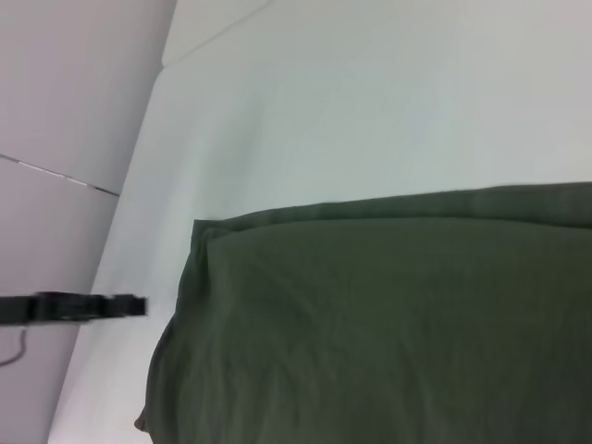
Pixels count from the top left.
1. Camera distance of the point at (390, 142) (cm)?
Roughly 38.4 cm.
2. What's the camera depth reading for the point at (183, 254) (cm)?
Roughly 61.3 cm.
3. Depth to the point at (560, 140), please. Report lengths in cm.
Roughly 28.2 cm.
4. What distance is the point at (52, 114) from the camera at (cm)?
Roughly 85.9 cm.
